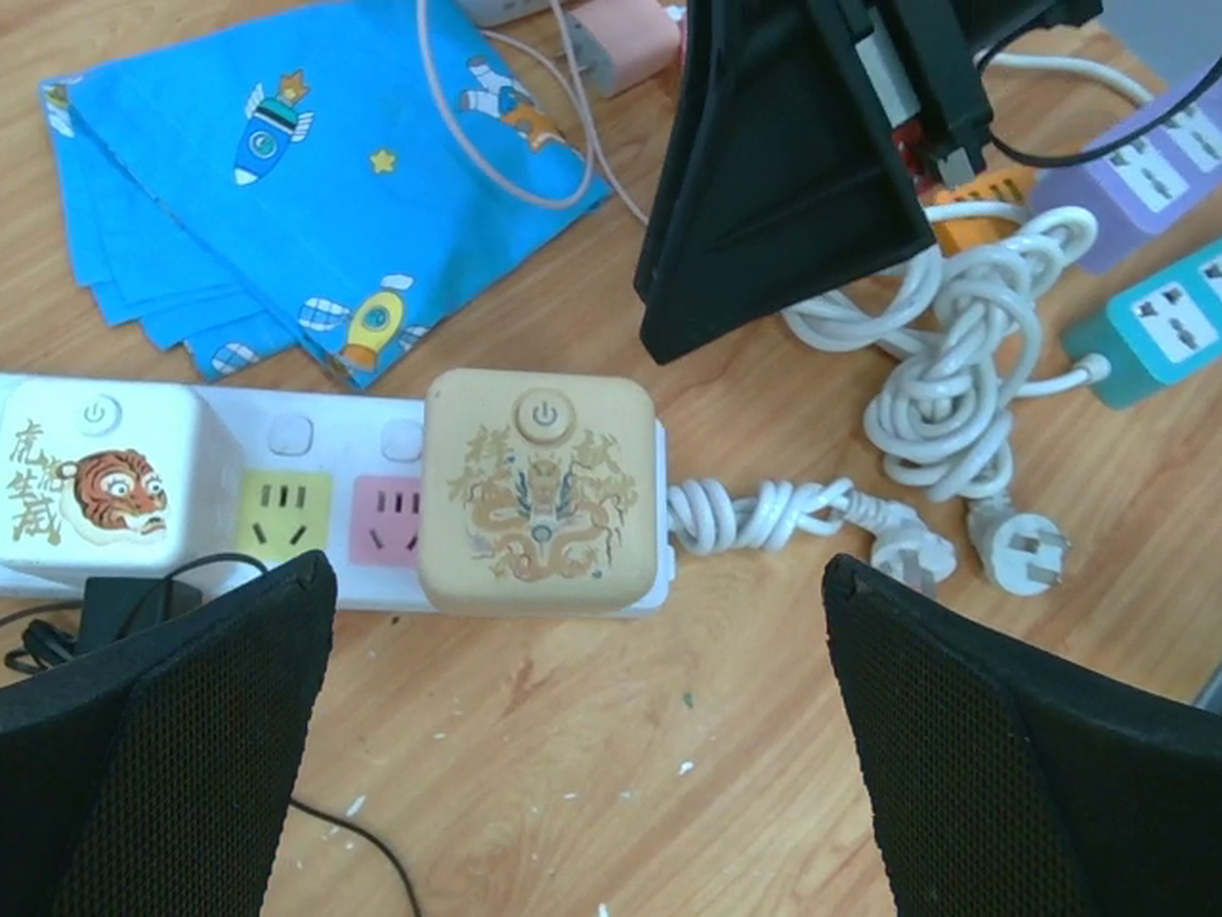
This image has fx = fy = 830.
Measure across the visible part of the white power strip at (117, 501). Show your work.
Physical size ≈ 5.7 cm
Edges: (114, 574), (124, 383)
Size in pixels = sqrt((124 - 114)^2 + (574 - 383)^2) = 191 px
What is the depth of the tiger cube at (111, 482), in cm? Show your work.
Physical size ≈ 5.7 cm
Edges: (107, 573), (117, 383)
Size in pixels = sqrt((117 - 107)^2 + (573 - 383)^2) = 190 px
Distance = focal length * physical size / size in pixels = 830 * 5.7 / 190 = 24.9 cm
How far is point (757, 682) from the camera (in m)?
0.336
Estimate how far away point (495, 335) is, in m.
0.366
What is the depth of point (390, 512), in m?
0.304
